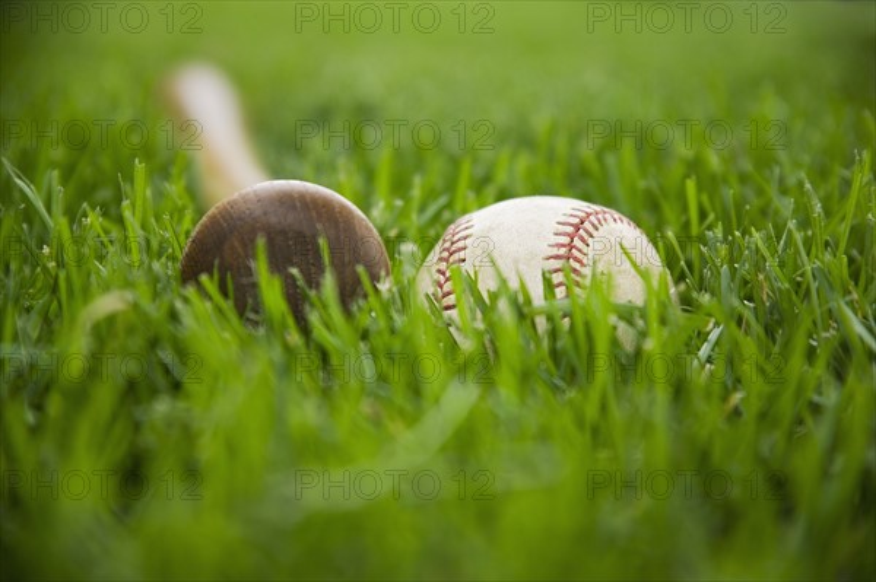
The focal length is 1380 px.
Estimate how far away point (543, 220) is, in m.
0.412
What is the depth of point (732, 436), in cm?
33.5
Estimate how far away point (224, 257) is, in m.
0.387
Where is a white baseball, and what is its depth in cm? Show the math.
Pixel: (542, 248)
Endpoints: (428, 257), (653, 245)
Span in pixels = √((653 - 428)² + (257 - 245)²) = 225 px
Actual span ≈ 6.7 cm
Depth = focal length × actual span / span in pixels = 1380 × 6.7 / 225 = 41.1 cm
